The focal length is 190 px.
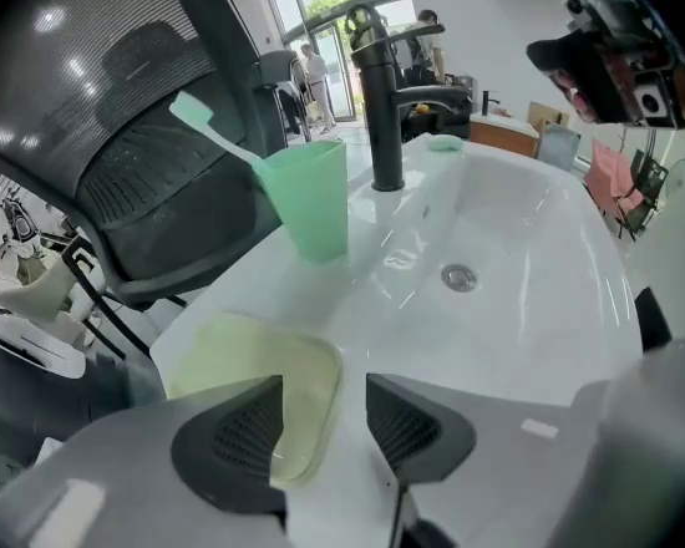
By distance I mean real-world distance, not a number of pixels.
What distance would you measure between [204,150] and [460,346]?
32.9cm

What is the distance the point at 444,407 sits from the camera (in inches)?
2.52

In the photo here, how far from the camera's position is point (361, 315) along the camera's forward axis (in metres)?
0.133

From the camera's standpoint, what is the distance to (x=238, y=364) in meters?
0.115

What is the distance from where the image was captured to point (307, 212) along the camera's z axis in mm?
135

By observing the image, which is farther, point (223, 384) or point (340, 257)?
point (340, 257)

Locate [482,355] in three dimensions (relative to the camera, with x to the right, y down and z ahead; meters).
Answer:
(0.102, 0.057, 0.113)

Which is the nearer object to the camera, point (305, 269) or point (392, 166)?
point (305, 269)

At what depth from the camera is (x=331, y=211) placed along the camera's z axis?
0.476ft

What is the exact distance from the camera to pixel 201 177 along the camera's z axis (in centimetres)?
19.3

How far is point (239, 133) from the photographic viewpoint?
17.1 cm

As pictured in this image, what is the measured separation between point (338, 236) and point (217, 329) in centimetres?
13.3

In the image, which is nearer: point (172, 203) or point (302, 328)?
point (302, 328)

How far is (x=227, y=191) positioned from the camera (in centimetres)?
20.5

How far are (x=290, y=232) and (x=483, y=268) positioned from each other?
18.2 centimetres

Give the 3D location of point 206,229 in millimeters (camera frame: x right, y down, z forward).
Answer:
(-194, -67, 229)

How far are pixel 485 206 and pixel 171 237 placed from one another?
46.7 cm

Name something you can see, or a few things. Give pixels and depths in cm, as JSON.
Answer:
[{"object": "soap bar", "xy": [445, 143], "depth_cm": 34.6}]
